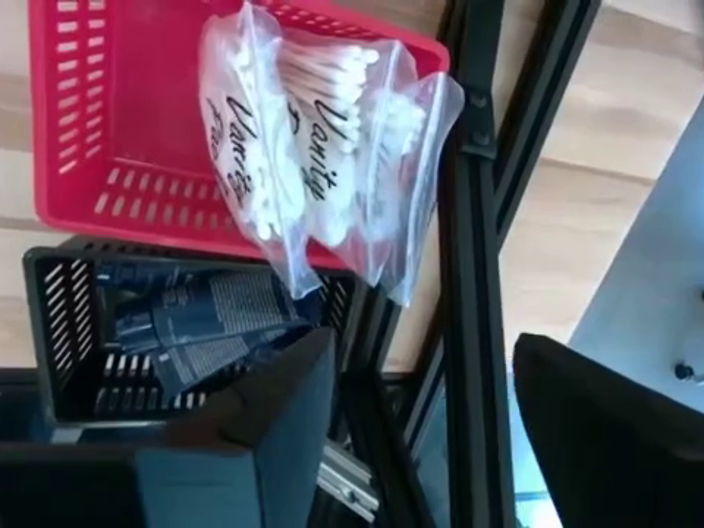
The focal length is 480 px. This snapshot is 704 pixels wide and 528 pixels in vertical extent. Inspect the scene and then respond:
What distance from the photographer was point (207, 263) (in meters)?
0.230

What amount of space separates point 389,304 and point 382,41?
165 millimetres

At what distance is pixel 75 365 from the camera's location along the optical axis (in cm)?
27.2

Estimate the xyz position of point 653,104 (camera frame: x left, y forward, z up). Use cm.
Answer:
(-18.7, 28.3, 9.9)

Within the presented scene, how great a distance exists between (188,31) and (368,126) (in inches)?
4.31

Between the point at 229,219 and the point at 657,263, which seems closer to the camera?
the point at 229,219

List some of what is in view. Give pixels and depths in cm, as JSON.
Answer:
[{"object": "red bin", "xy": [113, 131], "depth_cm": 23.8}]

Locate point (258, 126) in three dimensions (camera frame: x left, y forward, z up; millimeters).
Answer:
(32, 165, 47)

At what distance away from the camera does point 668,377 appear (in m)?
1.841

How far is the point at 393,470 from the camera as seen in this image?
0.924 feet

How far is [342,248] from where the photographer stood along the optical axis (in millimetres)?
215

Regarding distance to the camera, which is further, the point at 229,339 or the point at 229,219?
the point at 229,339

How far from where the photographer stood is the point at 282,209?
0.174 meters

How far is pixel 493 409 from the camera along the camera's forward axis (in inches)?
7.27

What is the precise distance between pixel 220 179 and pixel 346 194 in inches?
1.98

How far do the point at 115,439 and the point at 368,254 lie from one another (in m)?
0.184

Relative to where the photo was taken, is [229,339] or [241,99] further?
[229,339]

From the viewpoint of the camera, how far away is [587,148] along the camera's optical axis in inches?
11.45
